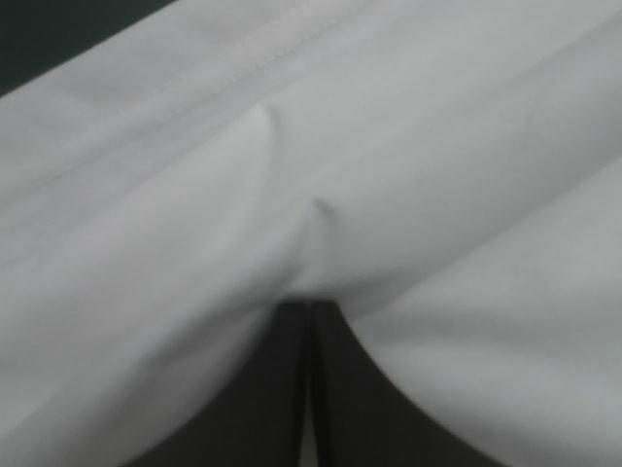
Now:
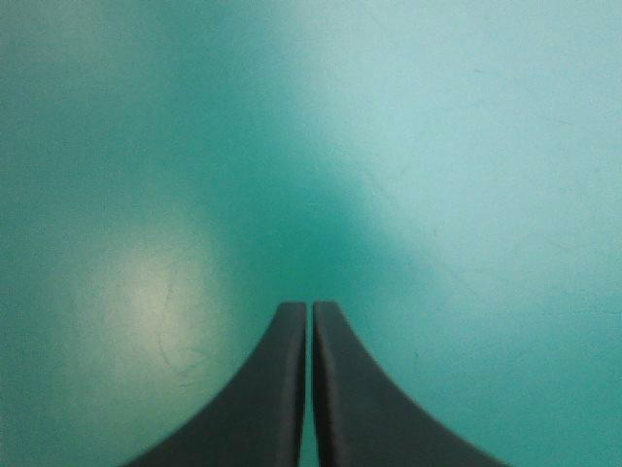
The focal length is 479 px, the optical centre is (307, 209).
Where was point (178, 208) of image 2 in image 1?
out of view
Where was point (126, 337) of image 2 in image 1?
out of view
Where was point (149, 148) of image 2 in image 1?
out of view
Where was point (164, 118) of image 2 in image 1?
out of view
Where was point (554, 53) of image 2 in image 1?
out of view
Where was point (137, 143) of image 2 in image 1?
out of view
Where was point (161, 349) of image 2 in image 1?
out of view
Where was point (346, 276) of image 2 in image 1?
out of view
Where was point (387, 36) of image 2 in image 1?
out of view
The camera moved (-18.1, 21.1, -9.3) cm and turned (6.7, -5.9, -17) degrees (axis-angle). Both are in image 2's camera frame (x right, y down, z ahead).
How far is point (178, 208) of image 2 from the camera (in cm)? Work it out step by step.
Same point in image 1: out of view, so can't triangulate
Depth by eye ≈ 23.3 cm
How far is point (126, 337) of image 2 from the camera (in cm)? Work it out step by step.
Same point in image 1: out of view, so can't triangulate
Depth by eye ≈ 23.6 cm
